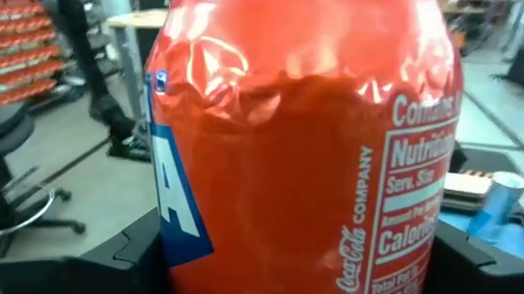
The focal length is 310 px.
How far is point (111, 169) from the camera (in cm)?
228.1
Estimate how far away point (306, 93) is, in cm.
5.3
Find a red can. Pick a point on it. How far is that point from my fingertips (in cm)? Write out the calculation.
Where the fingertips would meet: at (289, 210), depth: about 10.9 cm
Red can: at (304, 70), depth: about 5.3 cm
Forward = object depth - fingertip depth = 5.3 - 10.9 = -5.6 cm
Right of the fingertips: about -0.3 cm
Down from the fingertips: about -3.3 cm
Straight-line distance = sqrt(forward^2 + right^2 + down^2) = sqrt((-5.6)^2 + (-0.3)^2 + (-3.3)^2) = 6.5 cm
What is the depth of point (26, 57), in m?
2.901
